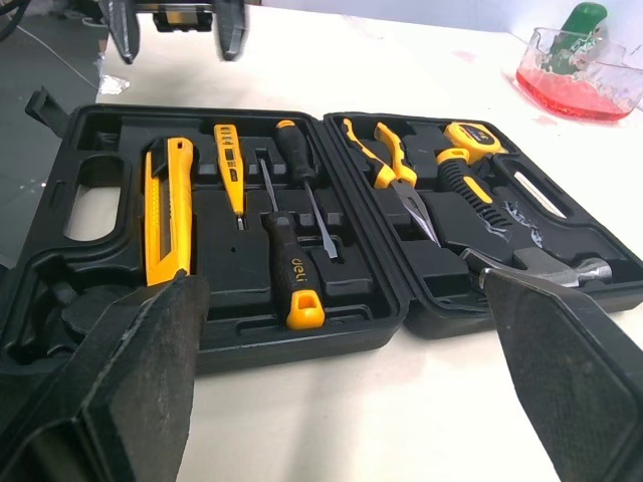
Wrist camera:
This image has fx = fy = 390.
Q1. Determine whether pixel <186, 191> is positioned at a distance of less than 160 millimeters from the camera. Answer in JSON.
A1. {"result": false}

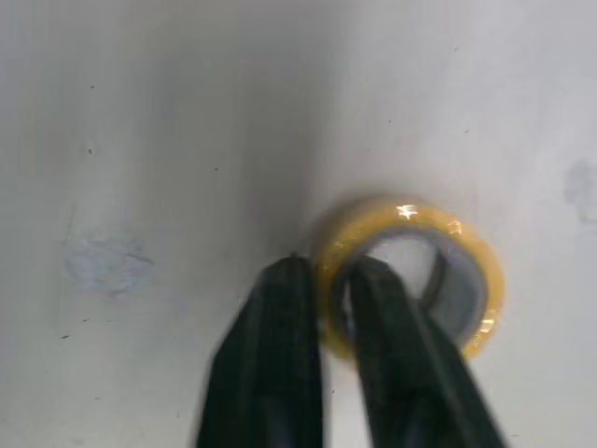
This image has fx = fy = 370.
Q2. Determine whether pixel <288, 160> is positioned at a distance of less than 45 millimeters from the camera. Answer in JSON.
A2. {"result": false}

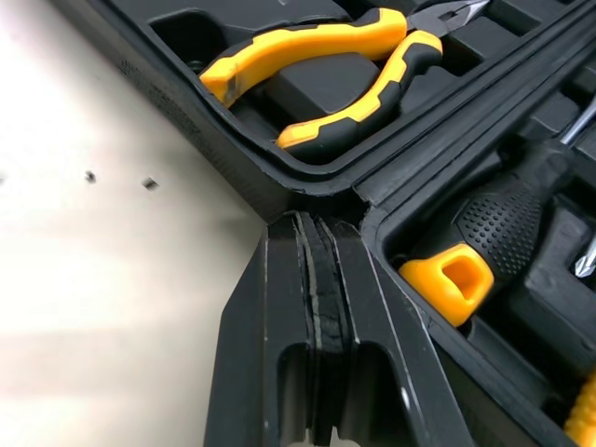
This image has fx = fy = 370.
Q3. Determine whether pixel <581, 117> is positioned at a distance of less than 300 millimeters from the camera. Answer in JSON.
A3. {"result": true}

